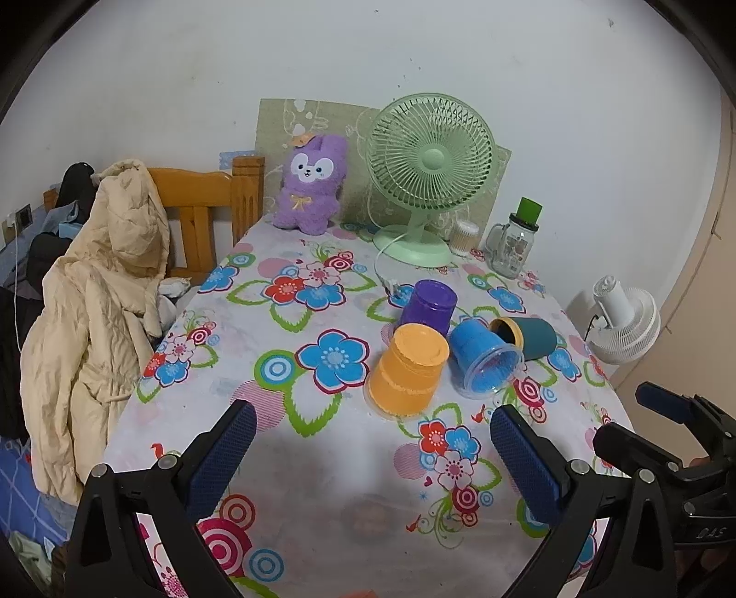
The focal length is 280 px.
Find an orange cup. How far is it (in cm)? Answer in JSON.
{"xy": [402, 385], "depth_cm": 24.7}
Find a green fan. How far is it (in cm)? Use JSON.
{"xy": [430, 156], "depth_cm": 37.3}
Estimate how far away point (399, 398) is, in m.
0.254
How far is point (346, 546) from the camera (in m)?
0.167
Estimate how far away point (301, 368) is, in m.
0.300
